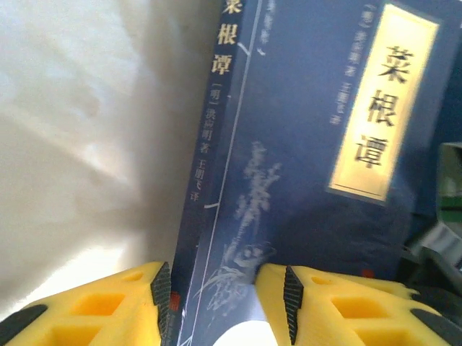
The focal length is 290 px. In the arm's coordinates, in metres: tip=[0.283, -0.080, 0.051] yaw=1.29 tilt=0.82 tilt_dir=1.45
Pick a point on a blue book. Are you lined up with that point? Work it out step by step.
Blue book: at (216, 180)
Spot straight below the gripper: (207, 265)
Error right in the picture ≈ 0.004 m
Error up in the picture ≈ 0.031 m
Picture right, in the arm's axes = (cos(yaw), sin(yaw)) = (cos(1.29), sin(1.29)) = (0.277, 0.961)
Picture up, in the arm's axes = (-sin(yaw), cos(yaw)) = (-0.961, 0.277)
Move = error right * picture right + error up * picture up = 0.004 * (0.277, 0.961) + 0.031 * (-0.961, 0.277) = (-0.029, 0.012) m
Target = tip + move = (0.283, -0.080) + (-0.029, 0.012) = (0.254, -0.068) m
Length of the move = sqrt((-0.029)^2 + 0.012^2) = 0.031 m
Lined up (within 0.02 m)? 0.031 >= 0.02, so no
